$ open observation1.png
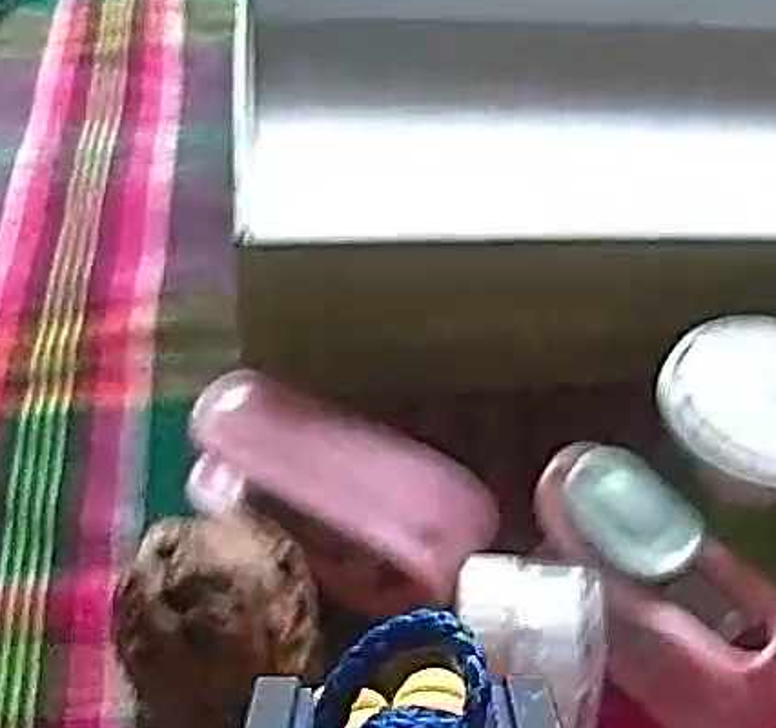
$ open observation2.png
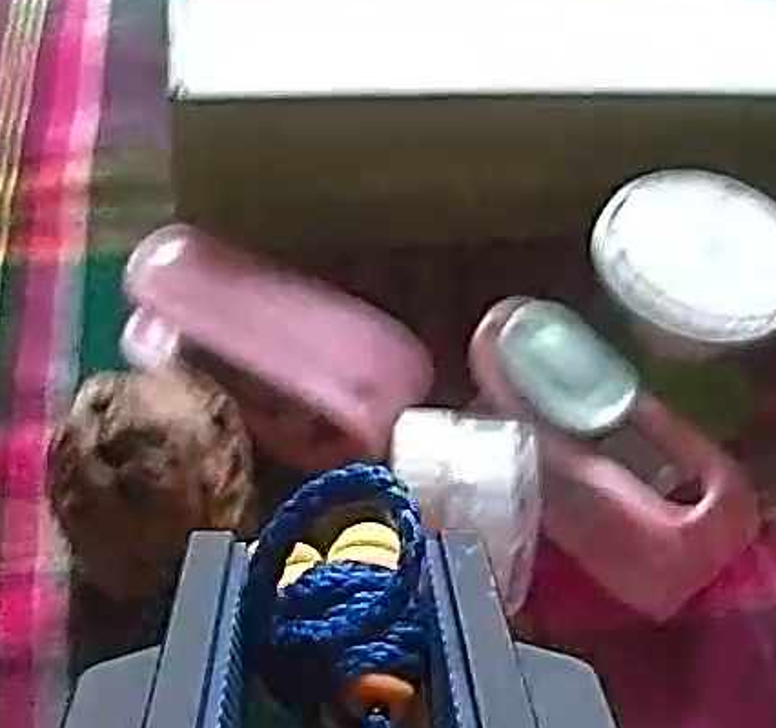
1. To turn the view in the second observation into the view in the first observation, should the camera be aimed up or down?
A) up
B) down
A) up
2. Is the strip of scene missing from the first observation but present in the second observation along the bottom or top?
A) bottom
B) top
A) bottom
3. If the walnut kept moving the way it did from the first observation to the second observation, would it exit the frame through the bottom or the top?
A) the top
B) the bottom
A) the top
